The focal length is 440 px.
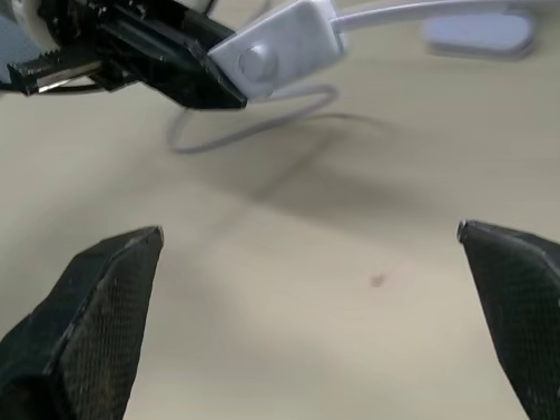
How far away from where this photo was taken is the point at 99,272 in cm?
7.1

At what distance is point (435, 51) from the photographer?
307mm

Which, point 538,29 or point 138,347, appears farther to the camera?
point 538,29

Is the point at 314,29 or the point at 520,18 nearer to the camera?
the point at 314,29

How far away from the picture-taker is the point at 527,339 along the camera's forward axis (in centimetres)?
7.8

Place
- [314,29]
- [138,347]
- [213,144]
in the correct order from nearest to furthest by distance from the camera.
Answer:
1. [138,347]
2. [314,29]
3. [213,144]

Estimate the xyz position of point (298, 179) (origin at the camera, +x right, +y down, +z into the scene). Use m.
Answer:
(0.012, -0.019, 0.278)

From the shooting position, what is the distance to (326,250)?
0.243 metres

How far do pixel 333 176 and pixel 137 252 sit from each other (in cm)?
19.7

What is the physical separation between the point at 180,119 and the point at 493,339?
1.032ft

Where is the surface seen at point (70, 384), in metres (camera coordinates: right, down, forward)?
(-0.029, 0.024, 0.060)

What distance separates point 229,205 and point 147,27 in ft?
0.418

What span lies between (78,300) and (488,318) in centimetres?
7.9

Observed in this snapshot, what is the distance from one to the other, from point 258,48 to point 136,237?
4.21 inches

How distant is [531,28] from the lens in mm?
282

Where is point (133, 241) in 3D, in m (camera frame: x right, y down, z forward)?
(-0.029, 0.006, 0.086)

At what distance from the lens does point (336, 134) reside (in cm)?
29.0

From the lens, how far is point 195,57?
0.178 metres

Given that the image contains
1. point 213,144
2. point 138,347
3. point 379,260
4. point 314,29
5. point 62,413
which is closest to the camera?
point 62,413

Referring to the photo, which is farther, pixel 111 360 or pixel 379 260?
pixel 379 260

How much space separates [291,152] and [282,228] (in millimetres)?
61

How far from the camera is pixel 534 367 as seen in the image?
0.076 meters

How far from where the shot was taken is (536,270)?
0.075 metres
